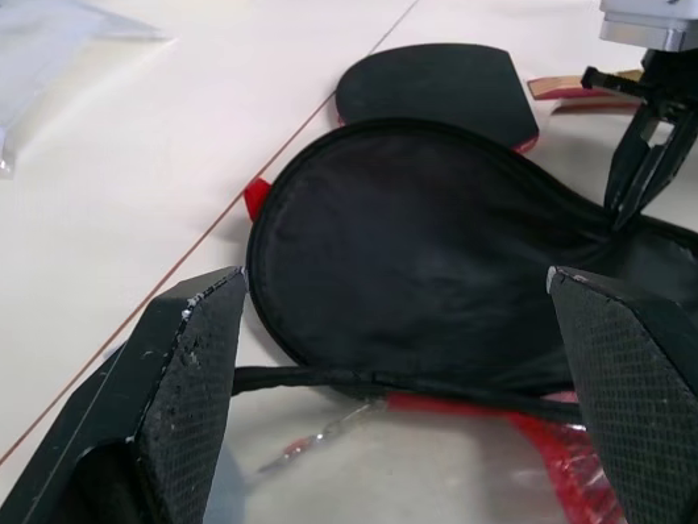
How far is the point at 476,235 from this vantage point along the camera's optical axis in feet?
1.006

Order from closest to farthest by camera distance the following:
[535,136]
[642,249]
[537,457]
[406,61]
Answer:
[537,457]
[642,249]
[535,136]
[406,61]

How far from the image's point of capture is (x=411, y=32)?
48.5 centimetres

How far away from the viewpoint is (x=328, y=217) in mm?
311

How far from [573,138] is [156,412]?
0.386 m

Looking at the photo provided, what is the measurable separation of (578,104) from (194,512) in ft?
1.383

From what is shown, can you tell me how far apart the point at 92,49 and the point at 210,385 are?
19.24 inches

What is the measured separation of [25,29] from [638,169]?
47.3 cm

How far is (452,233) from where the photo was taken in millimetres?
307

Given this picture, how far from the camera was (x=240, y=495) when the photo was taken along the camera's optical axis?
0.228 metres

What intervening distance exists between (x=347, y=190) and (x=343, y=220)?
2.5 centimetres

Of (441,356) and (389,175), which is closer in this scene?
(441,356)

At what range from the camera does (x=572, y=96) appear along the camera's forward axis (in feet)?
1.289

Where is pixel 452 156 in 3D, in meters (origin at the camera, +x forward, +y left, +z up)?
(0.340, -0.068, 0.070)

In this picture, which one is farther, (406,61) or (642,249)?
(406,61)

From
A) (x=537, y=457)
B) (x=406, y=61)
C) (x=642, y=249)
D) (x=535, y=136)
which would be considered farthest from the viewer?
(x=406, y=61)

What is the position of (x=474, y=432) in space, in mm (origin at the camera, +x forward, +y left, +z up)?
(245, -59, -80)

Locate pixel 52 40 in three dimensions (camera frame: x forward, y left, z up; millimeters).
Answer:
(423, 248, 185)

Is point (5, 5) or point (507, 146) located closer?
point (507, 146)

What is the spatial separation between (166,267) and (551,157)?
270mm

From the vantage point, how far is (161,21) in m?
0.501

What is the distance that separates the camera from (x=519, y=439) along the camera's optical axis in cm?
24.3

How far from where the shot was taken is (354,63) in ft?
1.478
